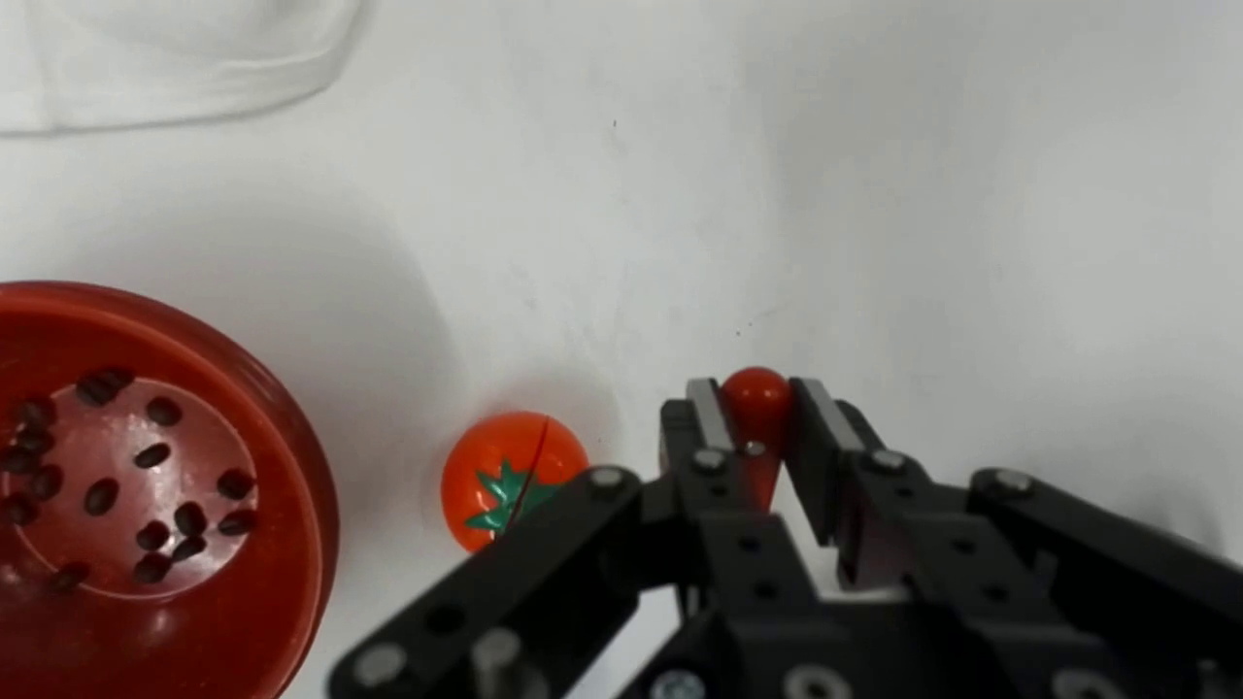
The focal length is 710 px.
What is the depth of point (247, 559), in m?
0.276
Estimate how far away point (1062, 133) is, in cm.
31.4
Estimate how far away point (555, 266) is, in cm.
29.2
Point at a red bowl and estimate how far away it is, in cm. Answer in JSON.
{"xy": [122, 627], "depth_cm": 27.2}
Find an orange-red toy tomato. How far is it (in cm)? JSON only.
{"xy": [516, 454], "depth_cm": 26.3}
